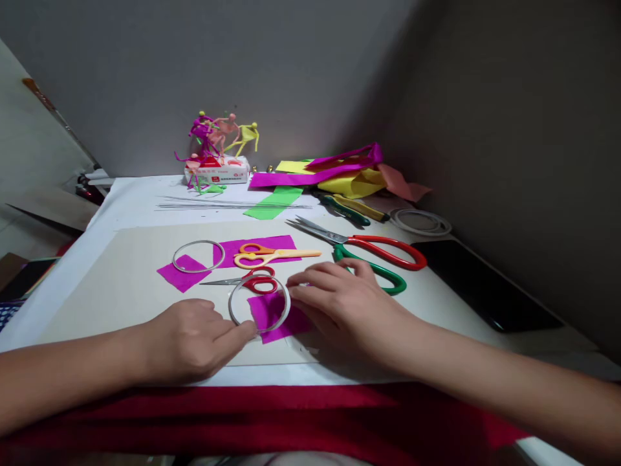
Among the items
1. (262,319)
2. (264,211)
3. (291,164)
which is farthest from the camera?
(291,164)

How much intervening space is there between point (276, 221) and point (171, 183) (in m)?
0.359

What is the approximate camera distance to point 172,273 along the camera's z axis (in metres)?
0.256

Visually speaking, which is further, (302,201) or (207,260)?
(302,201)

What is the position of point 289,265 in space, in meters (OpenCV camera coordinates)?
(-0.030, 0.065, 0.305)

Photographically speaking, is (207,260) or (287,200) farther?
(287,200)

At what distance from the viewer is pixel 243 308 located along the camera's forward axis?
0.787 feet

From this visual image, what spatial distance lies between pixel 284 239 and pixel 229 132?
0.352 m

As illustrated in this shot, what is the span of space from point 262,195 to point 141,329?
0.408 metres

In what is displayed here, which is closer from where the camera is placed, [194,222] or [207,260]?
[207,260]

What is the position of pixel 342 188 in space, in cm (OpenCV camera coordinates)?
(6.6, -13.0, 48.0)

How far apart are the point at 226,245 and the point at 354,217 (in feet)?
0.807

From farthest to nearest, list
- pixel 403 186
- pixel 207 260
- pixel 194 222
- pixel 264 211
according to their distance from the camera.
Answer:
pixel 403 186 → pixel 264 211 → pixel 194 222 → pixel 207 260

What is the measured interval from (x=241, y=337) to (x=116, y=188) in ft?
2.021

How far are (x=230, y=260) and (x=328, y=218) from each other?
219mm

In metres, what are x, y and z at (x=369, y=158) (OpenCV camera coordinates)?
(0.108, -0.192, 0.442)

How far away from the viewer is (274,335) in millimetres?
225

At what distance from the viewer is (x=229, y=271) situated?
0.276 metres

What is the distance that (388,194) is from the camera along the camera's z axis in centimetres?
53.1

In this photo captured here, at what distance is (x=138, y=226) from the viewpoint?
325 mm

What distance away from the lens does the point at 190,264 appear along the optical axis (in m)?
0.274

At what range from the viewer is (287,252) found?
1.050ft

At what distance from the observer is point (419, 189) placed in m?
0.491
